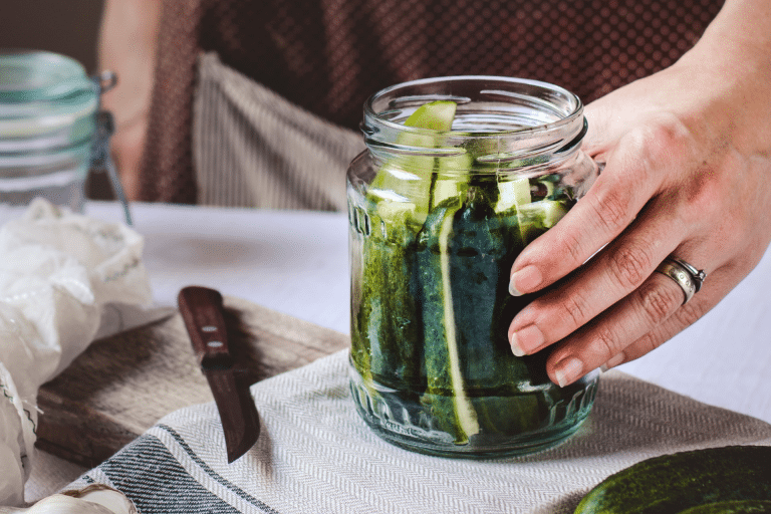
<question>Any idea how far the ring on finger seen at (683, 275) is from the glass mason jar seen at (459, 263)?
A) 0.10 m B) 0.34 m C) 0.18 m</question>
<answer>A)</answer>
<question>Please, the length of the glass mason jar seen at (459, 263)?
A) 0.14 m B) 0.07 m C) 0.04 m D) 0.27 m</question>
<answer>A)</answer>
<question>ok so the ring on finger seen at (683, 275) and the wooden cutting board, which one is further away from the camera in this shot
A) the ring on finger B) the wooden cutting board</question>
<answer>B)</answer>
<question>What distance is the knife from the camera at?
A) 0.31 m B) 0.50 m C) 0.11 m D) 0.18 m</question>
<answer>B)</answer>
